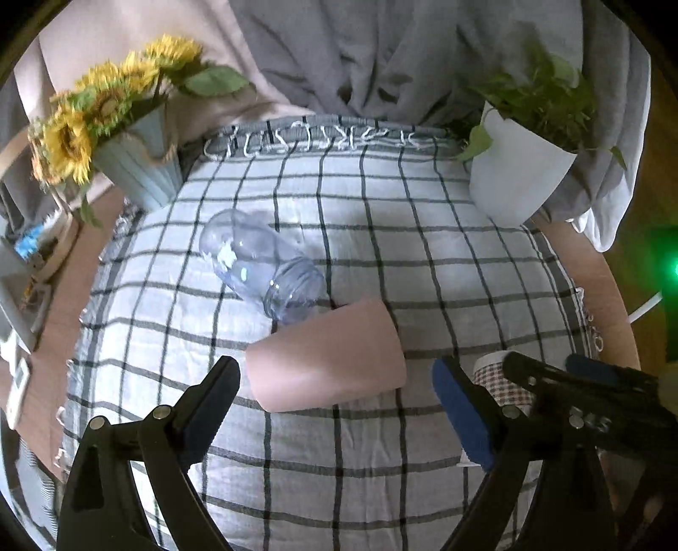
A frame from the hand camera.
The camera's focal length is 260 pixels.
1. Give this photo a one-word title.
Tabletop
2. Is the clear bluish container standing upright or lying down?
Lying on its side
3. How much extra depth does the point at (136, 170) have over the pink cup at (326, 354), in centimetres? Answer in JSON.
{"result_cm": 9.7}
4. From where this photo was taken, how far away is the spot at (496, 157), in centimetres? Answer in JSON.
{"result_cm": 24.6}
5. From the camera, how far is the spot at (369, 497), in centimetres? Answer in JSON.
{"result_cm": 16.4}
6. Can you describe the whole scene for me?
A wooden table is covered with a white cloth with a dark grid pattern, and a clear bluish bottle or jar and a pink cup-like object lie on it. Potted yellow sunflowers and a leafy green plant in a white pot stand at the far corners, with curtains behind them. Dark gripper fingers reach in from the bottom, near a partly hidden object with a checkered pattern.
